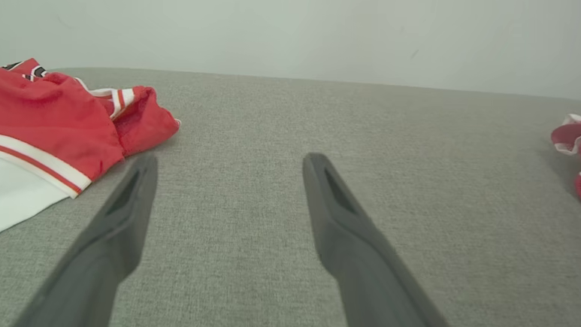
Q1. Depth-wise, the point at <447, 116> or the point at <537, 62>: which comes first?
(a) the point at <537, 62>
(b) the point at <447, 116>
A1. (b) the point at <447, 116>

Q2. Which is further into the scene, the point at <467, 25> or the point at <558, 94>?
(a) the point at <558, 94>
(b) the point at <467, 25>
A2. (a) the point at <558, 94>

Q3. Find the real distance, not the image one, between the point at <134, 190> and the point at <558, 94>.
(a) 0.392 metres
(b) 0.785 metres
(c) 0.196 metres
A3. (b) 0.785 metres

Q4. Determine whether the point at <134, 190> is positioned at a distance of less than 0.06 metres from the camera.
(a) No
(b) Yes
A4. (a) No

Q5. I'm wondering how far the point at <380, 186> is from the point at <537, 62>.
(a) 1.034 metres
(b) 0.530 metres
A5. (b) 0.530 metres

